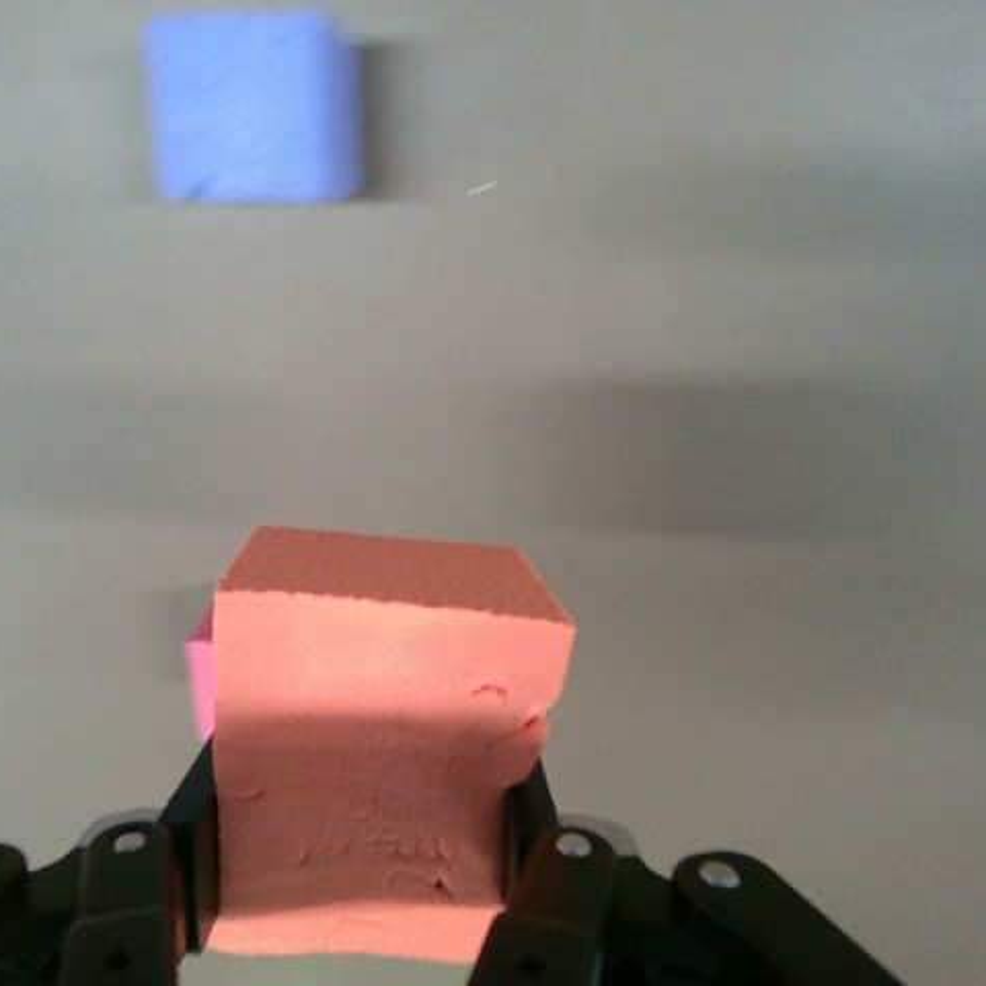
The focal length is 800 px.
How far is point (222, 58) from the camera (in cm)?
27.0
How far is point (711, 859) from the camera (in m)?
0.110
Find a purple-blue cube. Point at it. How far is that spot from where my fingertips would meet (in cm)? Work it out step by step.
Where the fingertips would meet: at (371, 802), depth ~ 16.4 cm
Purple-blue cube: at (253, 87), depth ~ 27.3 cm
Ahead = object depth - fingertip depth = 27.3 - 16.4 = 10.9 cm
Right of the fingertips ~ -4.7 cm
Down from the fingertips ~ -20.5 cm
Distance = sqrt(ahead**2 + right**2 + down**2) = sqrt(10.9**2 + (-4.7)**2 + (-20.5)**2) = 23.7 cm
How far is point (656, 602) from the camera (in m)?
0.397
